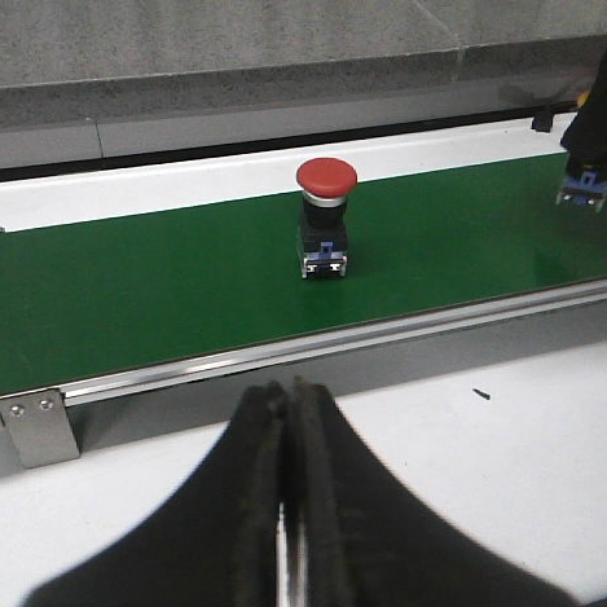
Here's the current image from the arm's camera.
* **the red button at pixel [328, 177] width across:** 3.6 cm.
* **estimated depth of the red button at pixel [328, 177]:** 38.0 cm.
